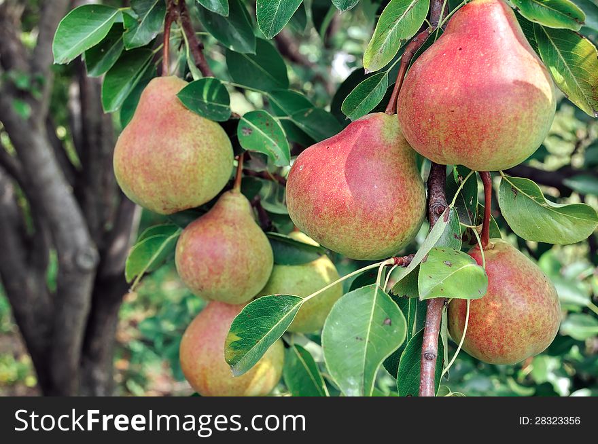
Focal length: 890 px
Query: Which one is closer up, the pear stem located at [486, 206] or the spot at pixel [228, 239]?
Result: The pear stem located at [486, 206].
Query: Which one is closer up, the spot at pixel [249, 282] or the green leaf located at [361, 337]?
Result: The green leaf located at [361, 337].
Query: How far is the pear located at [359, 190] from me, looking through this camera? In cm, please. A rough figure will do.
Result: About 53 cm.
Query: Please estimate how far the pear located at [359, 190] lies from the twig located at [433, 303]. In cm, please. A rough figure will do.
Result: About 8 cm.
Query: I want to know how far the green leaf located at [361, 337] is from the spot at pixel [249, 282]. In cm, please. A rough figure will do.
Result: About 18 cm.
Query: Estimate the distance from the camera to the spot at pixel [521, 332]. In cm, please. A rough figure will do.
Result: About 54 cm.
Query: Work out how far the twig located at [433, 303] is from the camera's viewpoint. In cm, please. A rough figure will do.
Result: About 52 cm.
Query: Checking: how far is the pear stem located at [486, 206] from the spot at pixel [480, 39]? In cm, please. A rough figure will do.
Result: About 11 cm.
